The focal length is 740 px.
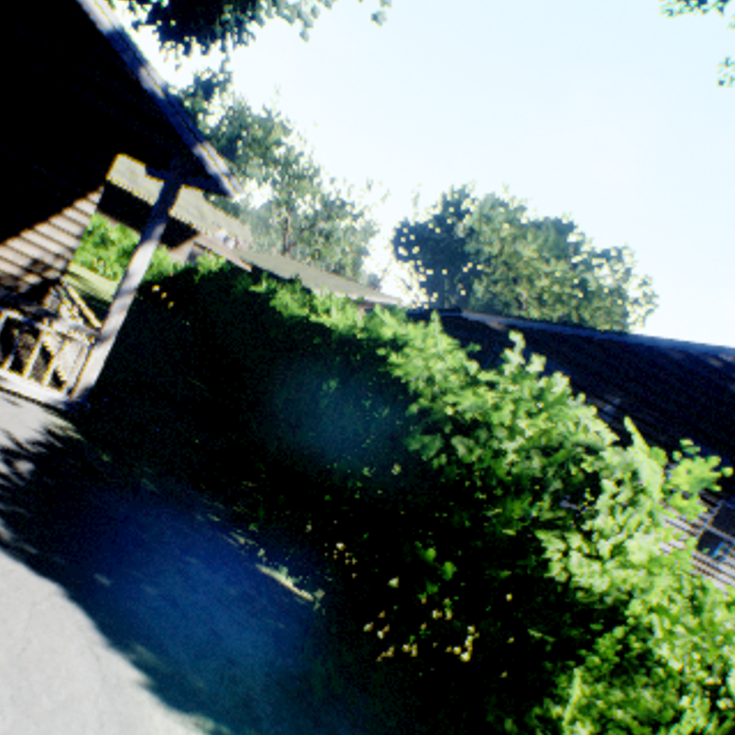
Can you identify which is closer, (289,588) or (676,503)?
(676,503)

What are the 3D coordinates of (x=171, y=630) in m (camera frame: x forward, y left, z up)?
(5.39, 1.54, -2.06)

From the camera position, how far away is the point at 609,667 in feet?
13.8

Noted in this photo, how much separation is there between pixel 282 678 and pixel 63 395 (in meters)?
5.95

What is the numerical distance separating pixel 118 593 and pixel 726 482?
1795 centimetres

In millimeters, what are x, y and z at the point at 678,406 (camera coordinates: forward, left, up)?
(19331, -7575, -1161)

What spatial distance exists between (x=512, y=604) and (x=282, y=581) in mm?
3823

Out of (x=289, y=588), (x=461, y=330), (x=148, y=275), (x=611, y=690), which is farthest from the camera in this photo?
(x=148, y=275)

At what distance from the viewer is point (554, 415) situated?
194 inches

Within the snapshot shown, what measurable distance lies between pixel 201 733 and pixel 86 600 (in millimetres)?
1488

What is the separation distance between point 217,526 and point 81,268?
28.0 meters

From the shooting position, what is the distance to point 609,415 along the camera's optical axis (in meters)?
19.1

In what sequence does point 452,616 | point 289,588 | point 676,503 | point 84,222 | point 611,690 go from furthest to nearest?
point 84,222, point 289,588, point 676,503, point 452,616, point 611,690

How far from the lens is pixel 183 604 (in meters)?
5.92

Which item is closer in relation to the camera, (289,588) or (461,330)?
(289,588)

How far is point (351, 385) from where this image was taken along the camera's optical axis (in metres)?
7.70

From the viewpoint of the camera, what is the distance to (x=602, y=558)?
4.83 metres

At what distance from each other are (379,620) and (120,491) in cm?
375

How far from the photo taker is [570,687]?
4.31 meters

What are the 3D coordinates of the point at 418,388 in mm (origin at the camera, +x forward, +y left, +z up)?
(5587, -349, -193)

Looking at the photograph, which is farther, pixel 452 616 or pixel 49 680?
pixel 452 616

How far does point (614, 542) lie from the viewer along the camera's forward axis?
15.4ft

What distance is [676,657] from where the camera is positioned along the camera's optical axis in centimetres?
449
